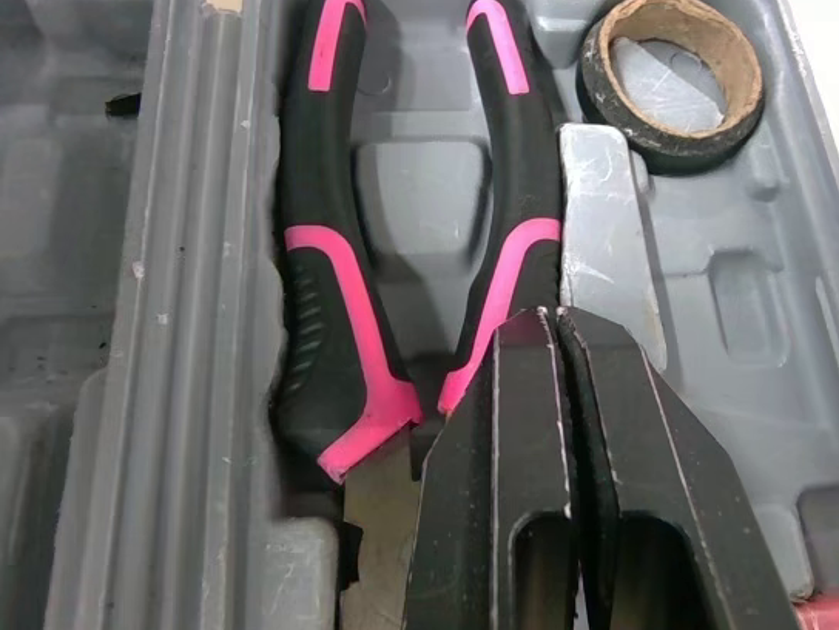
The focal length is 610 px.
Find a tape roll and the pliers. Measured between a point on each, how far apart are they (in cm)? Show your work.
Tape roll: pixel (667, 16), depth ≈ 13.7 cm
Pliers: pixel (347, 394), depth ≈ 9.9 cm
Difference across the image ≈ 10.2 cm
Depth difference = 13.7 − 9.9 = 3.8 cm
Straight-line distance = √(difference across the image² + depth difference²) = √(10.2² + 3.8²) = 10.9 cm
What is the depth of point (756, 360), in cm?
12.1
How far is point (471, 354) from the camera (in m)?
0.105
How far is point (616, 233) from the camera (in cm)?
11.8
